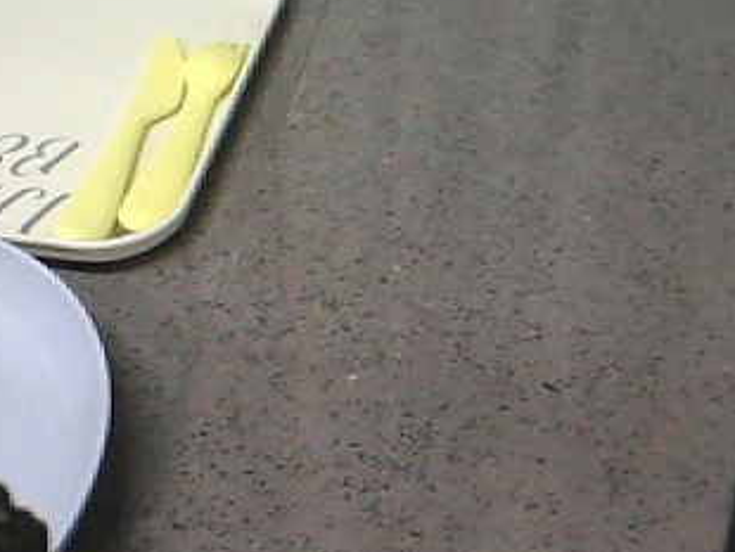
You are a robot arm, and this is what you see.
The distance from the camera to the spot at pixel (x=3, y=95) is 529 mm.
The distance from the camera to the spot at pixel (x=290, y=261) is 445 mm.
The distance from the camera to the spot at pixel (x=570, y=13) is 609 mm.
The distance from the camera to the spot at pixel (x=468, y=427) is 380 mm.
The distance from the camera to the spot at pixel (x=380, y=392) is 393 mm.
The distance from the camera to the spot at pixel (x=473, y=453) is 372 mm.
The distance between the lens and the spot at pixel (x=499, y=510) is 355 mm.
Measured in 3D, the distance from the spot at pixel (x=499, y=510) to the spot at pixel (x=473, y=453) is 23 mm.
